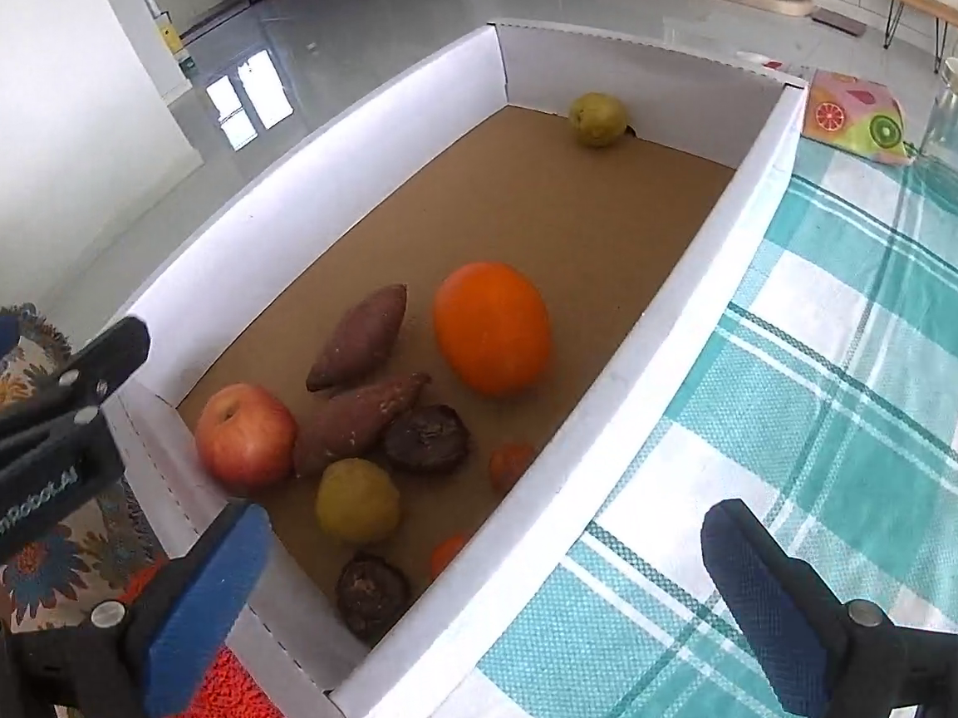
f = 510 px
Prompt: Judging by the image, how wide do you think the large orange is?
(a) 1.2 in
(b) 2.5 in
(c) 5.0 in
Response: (b) 2.5 in

Prompt: How broad is the dark wrinkled round fruit at (431, 438)?
(a) 1.0 in
(b) 1.8 in
(c) 6.1 in
(d) 3.4 in
Response: (b) 1.8 in

Prompt: What's the distance to the teal-and-white checked cloth from the camera position?
(a) 5.4 in
(b) 18.0 in
(c) 9.9 in
Response: (c) 9.9 in

